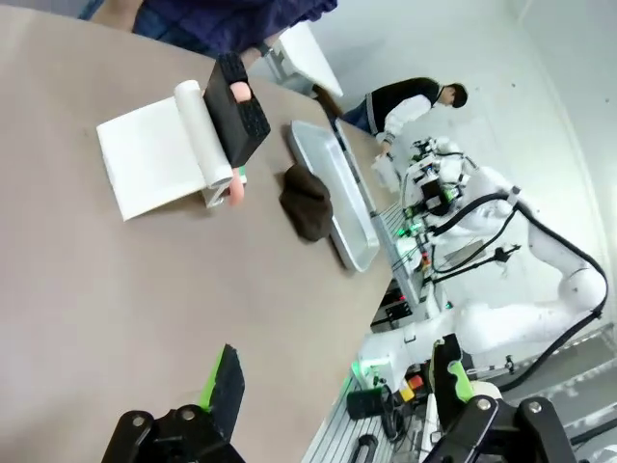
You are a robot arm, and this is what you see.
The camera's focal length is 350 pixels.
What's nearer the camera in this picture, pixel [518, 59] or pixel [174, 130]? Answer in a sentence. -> Of pixel [518, 59] and pixel [174, 130], the camera is closer to pixel [174, 130].
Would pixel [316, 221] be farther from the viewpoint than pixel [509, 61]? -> no
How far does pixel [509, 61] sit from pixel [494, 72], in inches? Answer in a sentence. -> A straight line from pixel [494, 72] to pixel [509, 61] would be 9 inches long.
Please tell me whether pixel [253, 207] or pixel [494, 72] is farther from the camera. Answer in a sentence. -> Checking pixel [253, 207] against pixel [494, 72], the farther from the camera turns out to be pixel [494, 72].
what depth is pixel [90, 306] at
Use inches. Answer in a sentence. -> Pixel [90, 306] has a depth from the camera of 9 inches.
